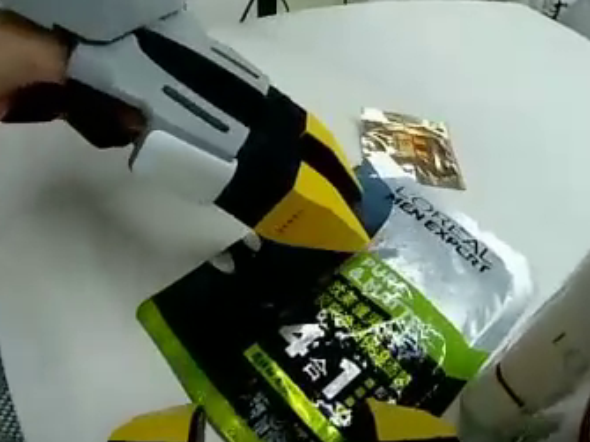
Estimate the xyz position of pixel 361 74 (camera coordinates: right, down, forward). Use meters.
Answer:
(0.057, -0.126, 0.298)

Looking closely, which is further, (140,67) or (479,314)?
(479,314)

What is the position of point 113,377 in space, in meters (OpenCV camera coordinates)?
(-0.071, 0.061, 0.124)

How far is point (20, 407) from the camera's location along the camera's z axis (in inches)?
4.29

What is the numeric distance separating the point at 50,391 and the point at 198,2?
6.396 feet

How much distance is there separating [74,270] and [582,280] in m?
0.20

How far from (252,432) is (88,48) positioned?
0.14 meters

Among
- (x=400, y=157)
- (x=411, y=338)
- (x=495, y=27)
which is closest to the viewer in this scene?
(x=411, y=338)

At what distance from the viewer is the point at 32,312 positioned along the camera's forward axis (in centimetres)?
14.0

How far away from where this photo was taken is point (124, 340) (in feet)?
0.45

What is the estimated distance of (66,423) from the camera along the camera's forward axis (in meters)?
0.11

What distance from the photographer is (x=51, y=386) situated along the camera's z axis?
118 mm

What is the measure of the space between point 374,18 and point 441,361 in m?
0.43

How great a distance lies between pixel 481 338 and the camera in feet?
0.45

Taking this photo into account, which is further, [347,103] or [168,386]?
[347,103]

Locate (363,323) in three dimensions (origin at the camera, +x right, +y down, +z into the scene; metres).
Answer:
(0.027, 0.040, 0.142)

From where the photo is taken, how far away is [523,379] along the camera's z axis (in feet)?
0.27

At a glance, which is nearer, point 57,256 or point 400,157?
point 57,256

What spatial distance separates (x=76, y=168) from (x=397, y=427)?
0.23m

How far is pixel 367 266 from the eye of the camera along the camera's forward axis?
0.527 feet

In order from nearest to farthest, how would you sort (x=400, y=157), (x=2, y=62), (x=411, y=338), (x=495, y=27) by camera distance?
1. (x=2, y=62)
2. (x=411, y=338)
3. (x=400, y=157)
4. (x=495, y=27)

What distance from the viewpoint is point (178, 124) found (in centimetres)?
10.6

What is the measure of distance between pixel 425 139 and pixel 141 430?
228 millimetres
